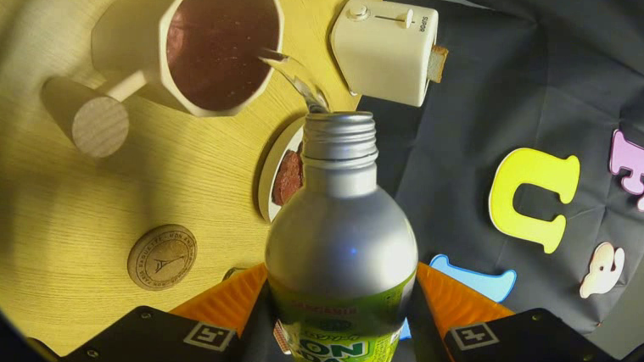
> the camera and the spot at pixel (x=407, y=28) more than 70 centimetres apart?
nope
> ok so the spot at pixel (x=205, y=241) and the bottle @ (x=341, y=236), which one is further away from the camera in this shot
spot at pixel (x=205, y=241)
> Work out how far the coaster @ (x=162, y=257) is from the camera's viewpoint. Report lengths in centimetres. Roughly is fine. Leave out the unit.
25
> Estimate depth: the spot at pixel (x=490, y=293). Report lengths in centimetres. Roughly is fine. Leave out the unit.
60
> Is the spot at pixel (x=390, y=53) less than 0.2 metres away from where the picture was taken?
nope
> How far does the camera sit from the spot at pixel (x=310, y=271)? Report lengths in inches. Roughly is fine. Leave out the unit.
4
